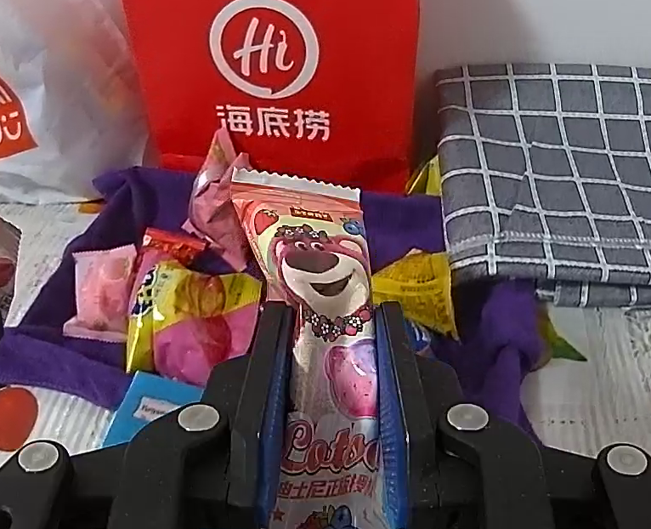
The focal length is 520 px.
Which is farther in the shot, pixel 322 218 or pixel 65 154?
pixel 65 154

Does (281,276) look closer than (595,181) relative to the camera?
Yes

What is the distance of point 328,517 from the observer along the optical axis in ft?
0.32

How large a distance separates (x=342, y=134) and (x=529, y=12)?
0.21m

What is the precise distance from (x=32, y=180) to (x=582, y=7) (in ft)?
1.80

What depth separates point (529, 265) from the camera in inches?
13.29

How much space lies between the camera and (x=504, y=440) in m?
0.08

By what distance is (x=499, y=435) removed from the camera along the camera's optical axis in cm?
7.8

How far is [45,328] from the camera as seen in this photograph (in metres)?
0.34

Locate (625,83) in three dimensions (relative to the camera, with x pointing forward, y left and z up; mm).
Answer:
(416, -286, 161)

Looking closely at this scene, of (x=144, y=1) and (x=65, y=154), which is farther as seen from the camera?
(x=65, y=154)

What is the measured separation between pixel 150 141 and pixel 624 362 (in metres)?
0.45

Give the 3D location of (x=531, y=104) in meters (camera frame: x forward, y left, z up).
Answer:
(0.431, -0.187, 0.140)

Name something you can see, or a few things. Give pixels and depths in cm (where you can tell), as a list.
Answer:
- tall pink Lotso bear packet (322,287): 11.8 cm
- blue box (151,404)

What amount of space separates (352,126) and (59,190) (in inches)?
11.53

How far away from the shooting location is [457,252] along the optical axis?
1.172 feet

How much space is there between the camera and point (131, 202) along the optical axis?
1.438 feet

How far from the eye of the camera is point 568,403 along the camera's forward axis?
313 millimetres
